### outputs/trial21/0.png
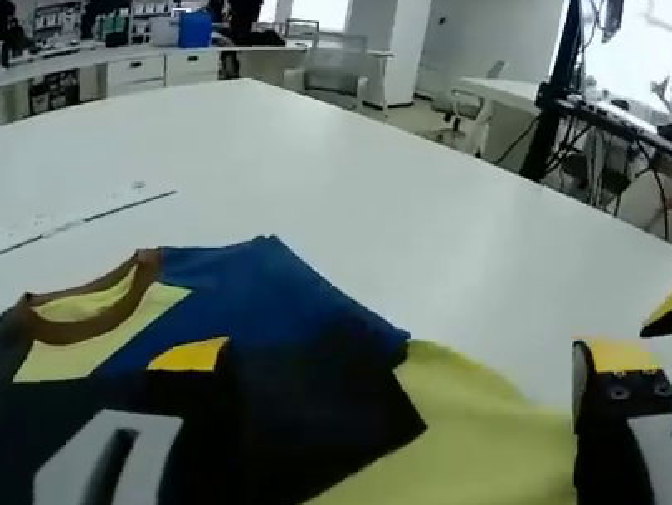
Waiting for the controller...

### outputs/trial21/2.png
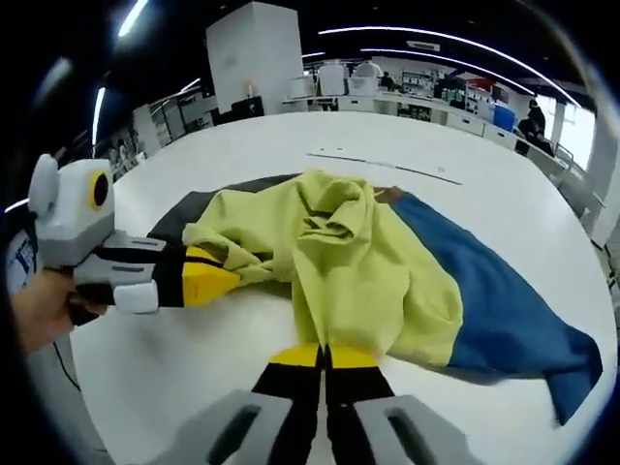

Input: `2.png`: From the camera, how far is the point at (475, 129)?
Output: 125.9 cm
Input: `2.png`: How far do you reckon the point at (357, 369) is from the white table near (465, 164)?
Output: 45.5 cm
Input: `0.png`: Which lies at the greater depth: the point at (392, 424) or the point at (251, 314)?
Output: the point at (251, 314)
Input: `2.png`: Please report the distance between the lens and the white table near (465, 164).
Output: 33.0 cm
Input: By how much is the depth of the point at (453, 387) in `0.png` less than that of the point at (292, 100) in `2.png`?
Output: 168.7 cm
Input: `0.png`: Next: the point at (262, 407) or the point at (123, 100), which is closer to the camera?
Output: the point at (262, 407)
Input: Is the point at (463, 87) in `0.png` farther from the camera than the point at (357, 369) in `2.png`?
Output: yes
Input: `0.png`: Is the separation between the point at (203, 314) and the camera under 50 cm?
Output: yes
